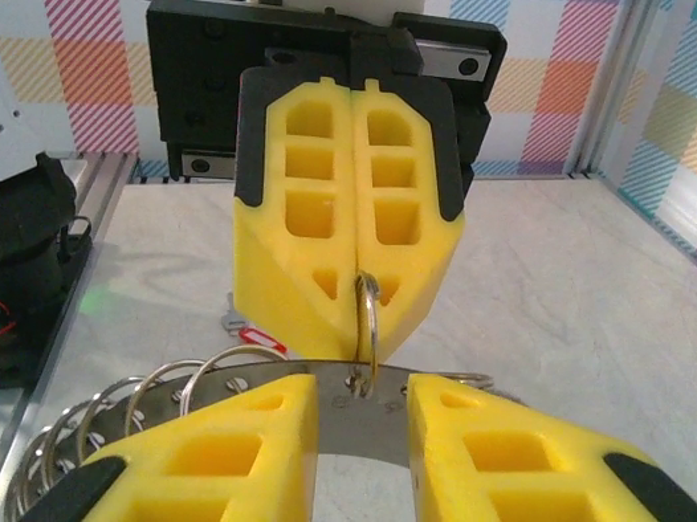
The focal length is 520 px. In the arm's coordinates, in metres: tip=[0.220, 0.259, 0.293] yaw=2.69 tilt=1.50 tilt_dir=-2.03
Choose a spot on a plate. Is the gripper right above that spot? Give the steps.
Plate: at (362, 432)
Where the gripper would land: (353, 459)
Offset right in the image: about 0.002 m
Offset up in the image: about 0.005 m
Image right, in the arm's axes = (cos(yaw), sin(yaw)) = (cos(2.69), sin(2.69)) = (-0.900, 0.436)
Image up, in the arm's axes = (-sin(yaw), cos(yaw)) = (-0.436, -0.900)
Move = offset right * image right + offset up * image up = 0.002 * (-0.900, 0.436) + 0.005 * (-0.436, -0.900) = (-0.004, -0.004) m
New position = tip + move = (0.220, 0.259) + (-0.004, -0.004) = (0.216, 0.255) m
Distance to move = sqrt((-0.004)^2 + (-0.004)^2) = 0.006 m
Lined up (within 0.02 m)? 0.006 < 0.02, so yes
